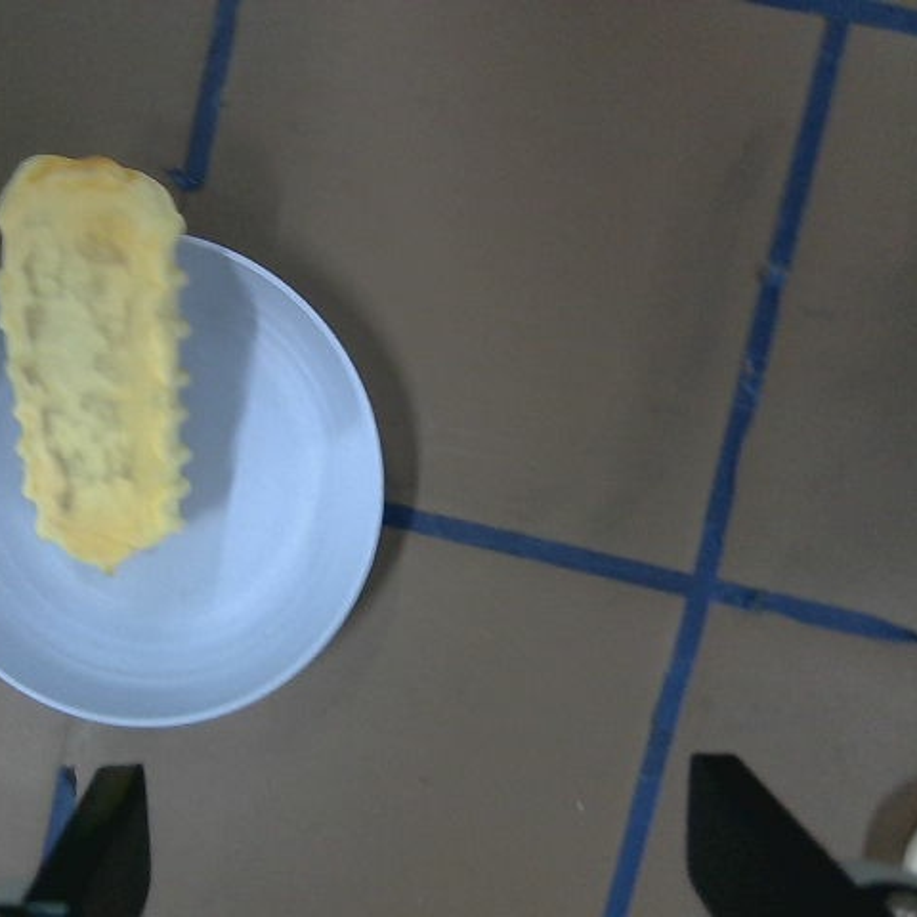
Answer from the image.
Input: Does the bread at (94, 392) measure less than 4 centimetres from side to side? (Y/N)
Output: N
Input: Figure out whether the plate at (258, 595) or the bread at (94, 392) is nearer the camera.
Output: the bread
